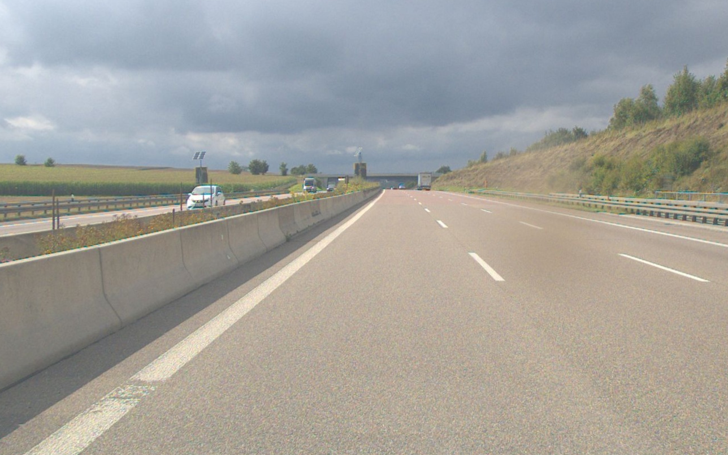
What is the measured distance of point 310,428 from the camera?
5.84m

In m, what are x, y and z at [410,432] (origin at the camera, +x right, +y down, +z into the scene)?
(0.29, 1.20, 5.66)

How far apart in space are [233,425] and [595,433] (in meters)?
2.27

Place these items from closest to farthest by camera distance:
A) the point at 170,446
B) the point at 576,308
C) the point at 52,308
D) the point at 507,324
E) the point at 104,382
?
the point at 170,446
the point at 104,382
the point at 52,308
the point at 507,324
the point at 576,308

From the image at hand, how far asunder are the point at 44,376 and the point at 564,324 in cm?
548

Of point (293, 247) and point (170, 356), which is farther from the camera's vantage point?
point (293, 247)

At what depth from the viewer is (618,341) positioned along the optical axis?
9.00m

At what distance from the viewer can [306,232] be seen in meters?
27.8

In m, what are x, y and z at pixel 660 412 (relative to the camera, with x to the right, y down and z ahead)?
(2.04, 1.22, 6.19)

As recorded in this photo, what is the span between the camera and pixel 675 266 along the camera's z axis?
57.9ft

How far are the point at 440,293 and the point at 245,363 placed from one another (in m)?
5.56

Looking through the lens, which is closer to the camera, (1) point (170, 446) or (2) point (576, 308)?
(1) point (170, 446)

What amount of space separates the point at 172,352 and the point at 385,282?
631cm

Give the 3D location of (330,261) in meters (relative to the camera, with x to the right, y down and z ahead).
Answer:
(-0.64, 0.63, 18.01)

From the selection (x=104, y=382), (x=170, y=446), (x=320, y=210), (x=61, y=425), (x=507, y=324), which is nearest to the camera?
(x=170, y=446)

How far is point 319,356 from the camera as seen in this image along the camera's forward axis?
823 cm

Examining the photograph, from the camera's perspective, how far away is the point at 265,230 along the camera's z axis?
2103 centimetres

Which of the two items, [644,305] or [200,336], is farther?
[644,305]

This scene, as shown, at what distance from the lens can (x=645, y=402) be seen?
648cm

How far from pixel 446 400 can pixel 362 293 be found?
6.35 m

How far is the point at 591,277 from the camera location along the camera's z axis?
15.2 m

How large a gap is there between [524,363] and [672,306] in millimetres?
4606

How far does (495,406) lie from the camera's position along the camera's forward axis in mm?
6307
